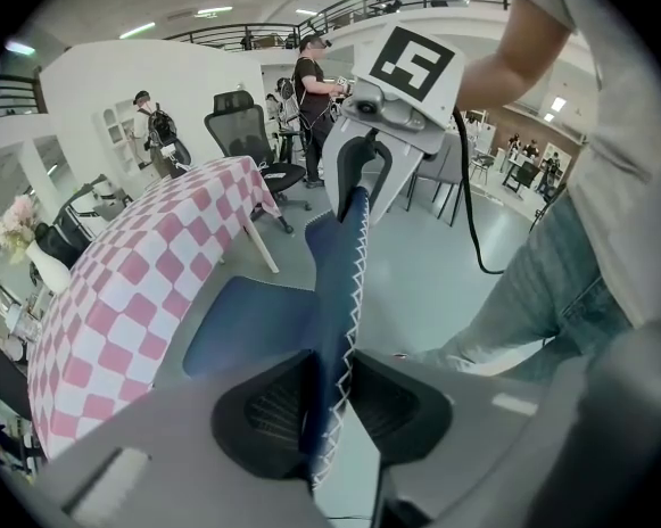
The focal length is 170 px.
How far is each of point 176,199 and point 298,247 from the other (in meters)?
0.93

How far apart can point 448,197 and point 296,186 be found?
1.67m

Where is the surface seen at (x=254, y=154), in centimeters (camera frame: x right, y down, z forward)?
(-66.0, -96.3, 127.9)

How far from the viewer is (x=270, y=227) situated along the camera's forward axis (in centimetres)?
148.2

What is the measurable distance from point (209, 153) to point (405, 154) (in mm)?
3595

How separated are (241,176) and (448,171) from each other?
4.762ft

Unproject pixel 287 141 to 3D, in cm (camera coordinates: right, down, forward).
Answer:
(-36.4, -104.7, 126.4)

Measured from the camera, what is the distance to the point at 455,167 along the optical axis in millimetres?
1073

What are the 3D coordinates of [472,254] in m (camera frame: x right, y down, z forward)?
(1.218, -0.089, 1.226)

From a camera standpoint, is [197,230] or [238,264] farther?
[238,264]

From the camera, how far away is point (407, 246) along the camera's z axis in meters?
1.29

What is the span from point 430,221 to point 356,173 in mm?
1621

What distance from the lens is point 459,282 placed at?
3.489 ft

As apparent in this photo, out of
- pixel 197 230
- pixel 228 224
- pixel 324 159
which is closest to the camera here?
pixel 324 159

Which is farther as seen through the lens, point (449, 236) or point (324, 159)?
point (449, 236)

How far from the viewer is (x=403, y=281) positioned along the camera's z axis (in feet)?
3.59

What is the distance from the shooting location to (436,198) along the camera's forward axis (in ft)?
5.70

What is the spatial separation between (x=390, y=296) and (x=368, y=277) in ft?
0.65

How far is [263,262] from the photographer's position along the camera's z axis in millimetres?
1220

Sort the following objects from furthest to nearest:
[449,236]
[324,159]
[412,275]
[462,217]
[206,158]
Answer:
1. [206,158]
2. [462,217]
3. [449,236]
4. [412,275]
5. [324,159]

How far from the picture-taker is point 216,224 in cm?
52.3

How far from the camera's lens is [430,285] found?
3.500ft

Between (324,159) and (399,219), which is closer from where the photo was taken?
(324,159)
